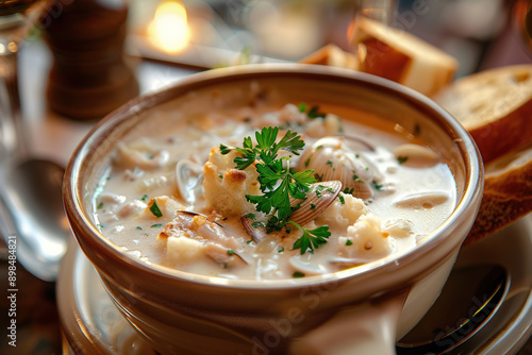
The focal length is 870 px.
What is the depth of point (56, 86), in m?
0.458
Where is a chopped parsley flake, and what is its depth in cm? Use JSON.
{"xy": [311, 238], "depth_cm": 27.5}
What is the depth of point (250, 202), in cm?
28.9
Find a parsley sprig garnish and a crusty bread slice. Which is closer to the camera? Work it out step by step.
Parsley sprig garnish: at (279, 182), depth ~ 30.5 cm
Crusty bread slice: at (401, 56), depth ~ 40.5 cm
Comparison: 30.5 < 40.5
Closer: parsley sprig garnish
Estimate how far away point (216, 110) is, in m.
0.367
